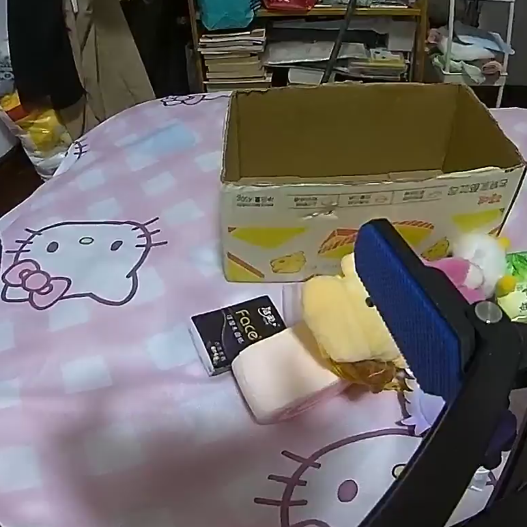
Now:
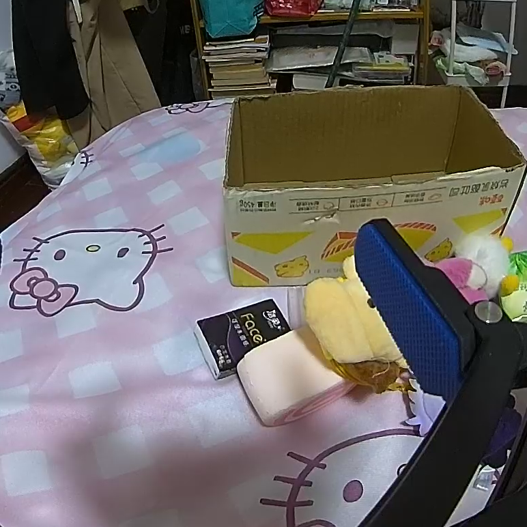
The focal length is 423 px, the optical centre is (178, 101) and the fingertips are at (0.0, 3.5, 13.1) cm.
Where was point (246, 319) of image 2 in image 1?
[241, 316]
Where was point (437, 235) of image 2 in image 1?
[435, 233]
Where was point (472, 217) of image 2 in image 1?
[469, 216]
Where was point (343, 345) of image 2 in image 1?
[341, 344]
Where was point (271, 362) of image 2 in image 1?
[266, 360]
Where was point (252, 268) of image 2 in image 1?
[247, 264]
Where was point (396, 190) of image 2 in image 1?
[395, 187]
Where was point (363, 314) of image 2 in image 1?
[361, 313]
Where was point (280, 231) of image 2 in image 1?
[277, 226]
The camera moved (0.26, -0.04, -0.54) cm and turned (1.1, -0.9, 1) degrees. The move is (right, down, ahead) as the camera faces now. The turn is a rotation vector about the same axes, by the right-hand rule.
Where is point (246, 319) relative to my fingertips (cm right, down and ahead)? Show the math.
In image 1: (241, 316)
Lens distortion: too large to triangulate
Depth ≈ 27.9 cm
Right of the camera ≈ 5.0 cm
Down from the camera ≈ 16.1 cm
From the fingertips = (right, down, depth) − fingertips = (5.0, 16.1, 27.9) − (0.0, 3.5, 13.1) = (5.0, 12.6, 14.8) cm
Between the fingers? no
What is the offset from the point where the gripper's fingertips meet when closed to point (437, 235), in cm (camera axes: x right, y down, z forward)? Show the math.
In image 1: (435, 233)
Lens distortion: too large to triangulate
Depth ≈ 27.4 cm
Right of the camera ≈ 20.4 cm
Down from the camera ≈ 10.5 cm
From the fingertips = (right, down, depth) − fingertips = (20.4, 10.5, 27.4) − (0.0, 3.5, 13.1) = (20.4, 7.0, 14.3) cm
Between the fingers? no
